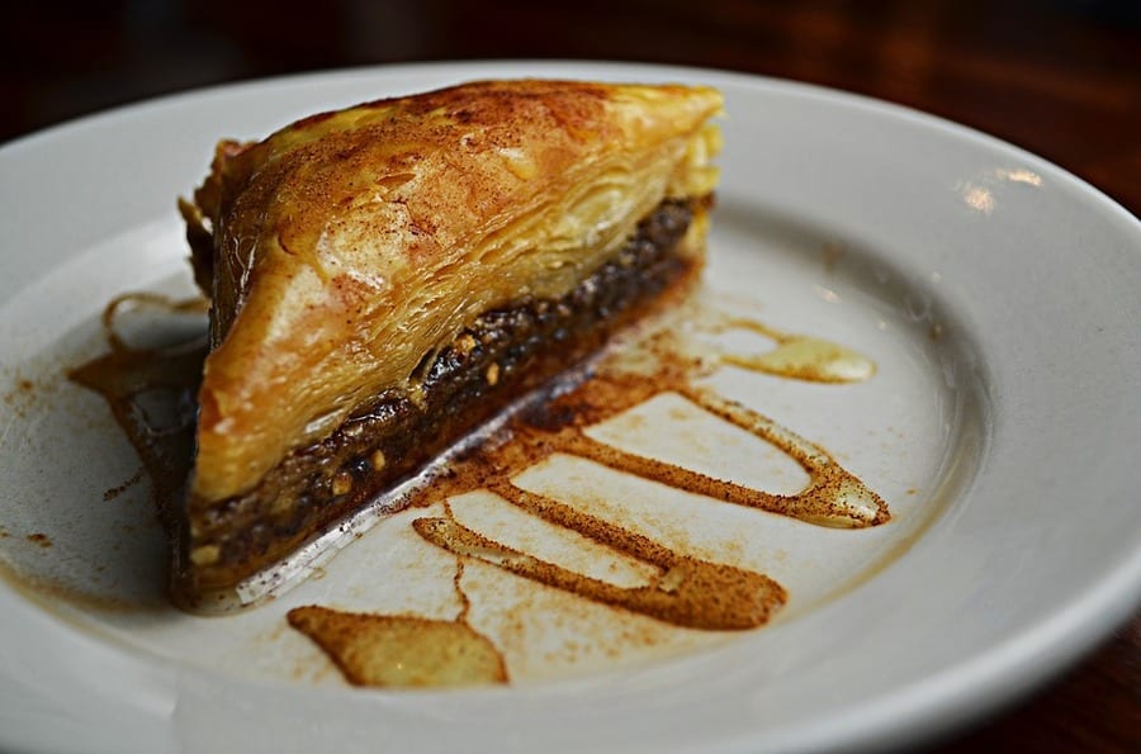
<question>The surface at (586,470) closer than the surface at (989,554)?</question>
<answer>No</answer>
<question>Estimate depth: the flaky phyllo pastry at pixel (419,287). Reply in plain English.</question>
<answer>The distance between the lens and the flaky phyllo pastry at pixel (419,287) is 229 millimetres.</answer>
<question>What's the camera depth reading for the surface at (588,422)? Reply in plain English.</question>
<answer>The distance from the camera to the surface at (588,422) is 251 millimetres.</answer>
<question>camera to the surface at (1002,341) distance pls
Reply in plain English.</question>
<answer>The range from the camera to the surface at (1002,341) is 240 millimetres.</answer>
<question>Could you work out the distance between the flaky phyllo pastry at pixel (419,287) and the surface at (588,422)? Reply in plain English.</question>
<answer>A string stretched from the flaky phyllo pastry at pixel (419,287) to the surface at (588,422) would measure 36 millimetres.</answer>
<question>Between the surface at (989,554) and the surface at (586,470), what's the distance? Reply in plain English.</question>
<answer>Between the surface at (989,554) and the surface at (586,470), the distance is 61 millimetres.</answer>
